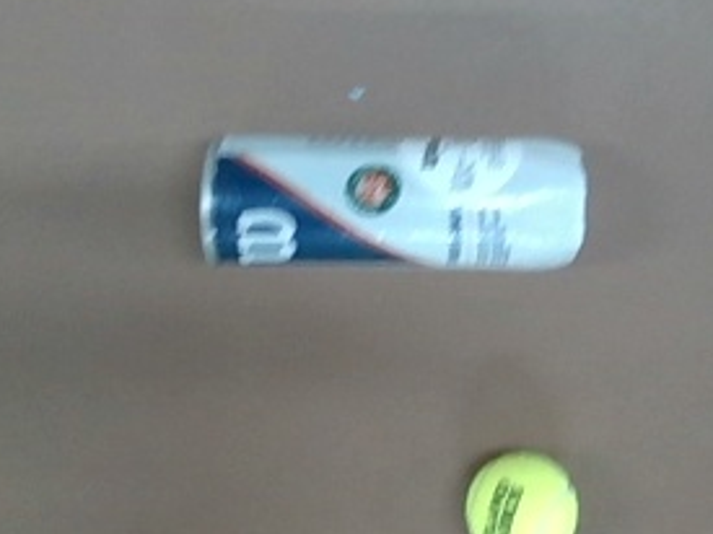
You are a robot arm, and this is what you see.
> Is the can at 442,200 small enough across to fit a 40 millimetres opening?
no
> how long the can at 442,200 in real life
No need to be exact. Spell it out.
two hundred ten millimetres
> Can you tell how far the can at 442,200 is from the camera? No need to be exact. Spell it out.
five hundred forty-eight millimetres
